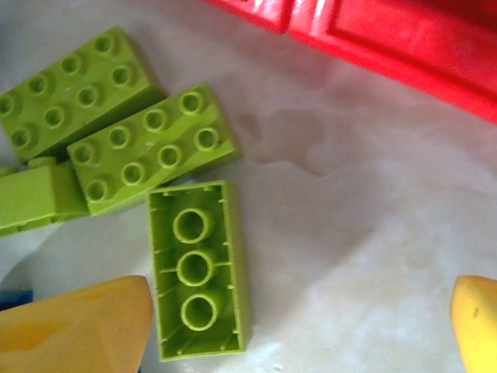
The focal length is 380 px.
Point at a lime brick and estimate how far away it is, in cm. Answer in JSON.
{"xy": [182, 135], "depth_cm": 15.0}
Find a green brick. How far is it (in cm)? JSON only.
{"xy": [99, 84], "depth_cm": 15.5}
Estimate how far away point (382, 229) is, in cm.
16.1
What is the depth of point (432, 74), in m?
0.135
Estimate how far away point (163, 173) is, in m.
0.148
